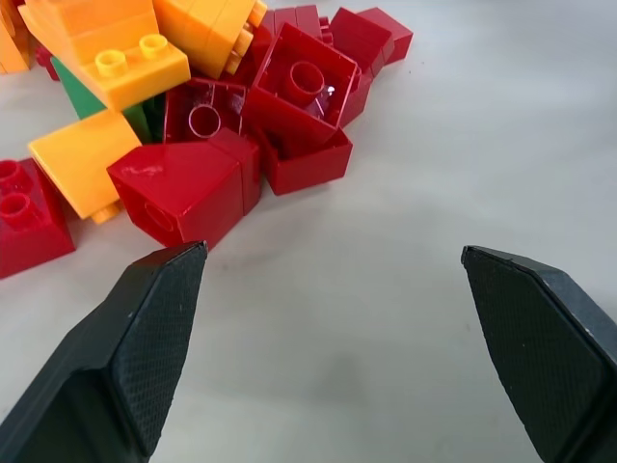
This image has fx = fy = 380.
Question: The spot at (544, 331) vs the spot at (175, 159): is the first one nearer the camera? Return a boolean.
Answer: True

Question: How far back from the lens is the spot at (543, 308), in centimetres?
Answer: Approximately 7.0 cm.

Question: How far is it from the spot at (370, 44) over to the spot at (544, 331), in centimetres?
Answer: Approximately 15.2 cm.

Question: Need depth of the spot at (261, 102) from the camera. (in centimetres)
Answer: Approximately 12.9 cm.

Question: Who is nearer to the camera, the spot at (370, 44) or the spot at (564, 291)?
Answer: The spot at (564, 291).

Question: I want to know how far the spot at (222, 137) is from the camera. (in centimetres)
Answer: Approximately 13.3 cm.

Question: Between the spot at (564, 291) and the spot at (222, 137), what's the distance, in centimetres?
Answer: Approximately 11.0 cm.

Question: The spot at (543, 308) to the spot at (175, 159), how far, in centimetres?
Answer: Approximately 11.0 cm.

